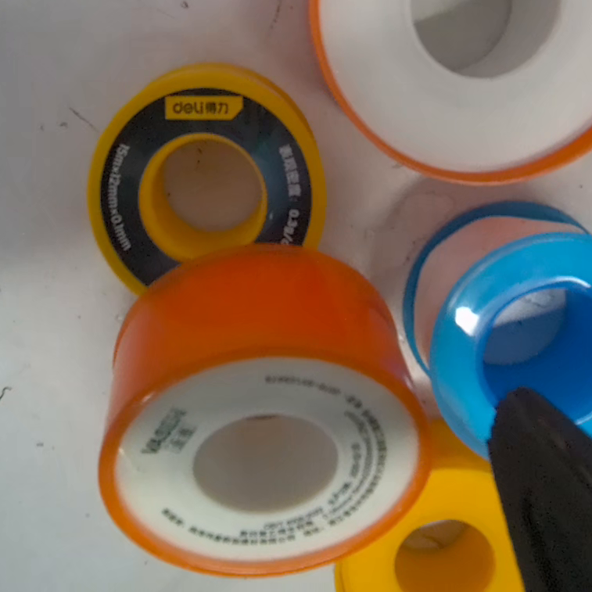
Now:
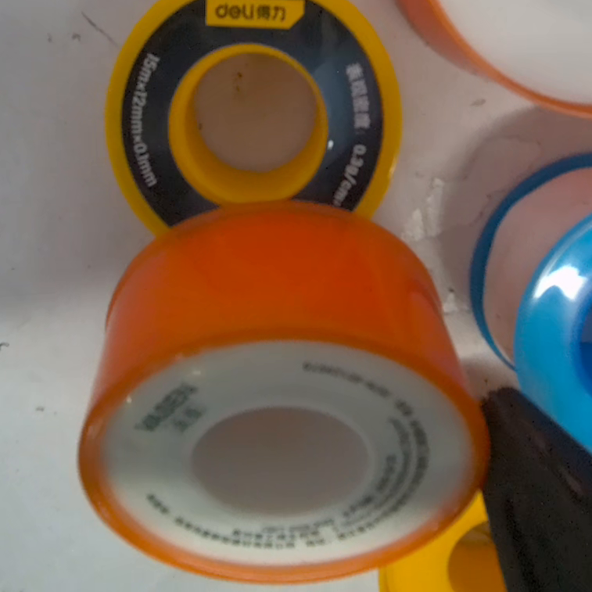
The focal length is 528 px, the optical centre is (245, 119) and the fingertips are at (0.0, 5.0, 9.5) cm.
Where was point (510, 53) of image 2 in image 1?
[401, 135]
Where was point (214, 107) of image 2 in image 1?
[179, 180]
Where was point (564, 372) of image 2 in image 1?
[472, 388]
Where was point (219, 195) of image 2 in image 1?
[182, 255]
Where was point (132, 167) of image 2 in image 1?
[110, 235]
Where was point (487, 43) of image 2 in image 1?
[383, 128]
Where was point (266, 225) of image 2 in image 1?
[239, 266]
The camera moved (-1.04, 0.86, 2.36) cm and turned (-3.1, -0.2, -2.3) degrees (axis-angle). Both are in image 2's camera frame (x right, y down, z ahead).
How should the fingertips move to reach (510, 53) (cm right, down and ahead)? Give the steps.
Match in image 1: (401, 135)
Lens distortion: small
Corrected for the turn = (401, 135) rotated by (3.1, 0.2, 2.3) degrees = (403, 113)
Disparity in x = 403 - 510 = -107 px
Pixels from centre = 403 - 245 = 158 px
Depth = (focal length × move right - pixels from centre × move ahead) / disparity = (528 × (-1.04) - 158 × 2.36) / (-107) = (-549.12 - 372.88) / (-107) = -922 / (-107) = 8.6 cm
Right of the camera = (x - centre x) × depth / focal length = (510 - 245) × 8.6 / 528 = 4.3 cm
Down from the camera = (y - centre y) × depth / focal length = (53 - 119) × 8.6 / 528 = -1.1 cm
From the fingertips = (right, down, depth) - fingertips = (4.3, -1.1, 8.6) - (0.0, 5.0, 9.5) = (4.3, -6.1, -0.9) cm
Is that point where the fingertips would close? no
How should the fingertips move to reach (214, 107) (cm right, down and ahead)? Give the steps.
Match in image 1: (179, 180)
Lens distortion: small, but non-square pixels can throw off triangulation
Estimated depth ≈ 11.4 cm
Right of the camera = (x - centre x) × depth / focal length = (214 - 245) × 11.4 / 528 = -0.7 cm
Down from the camera = (y - centre y) × depth / focal length = (107 - 119) × 11.4 / 528 = -0.3 cm
From the fingertips = (right, down, depth) - fingertips = (-0.7, -0.3, 11.4) - (0.0, 5.0, 9.5) = (-0.7, -5.3, 1.9) cm
Is that point where the fingertips would close? no
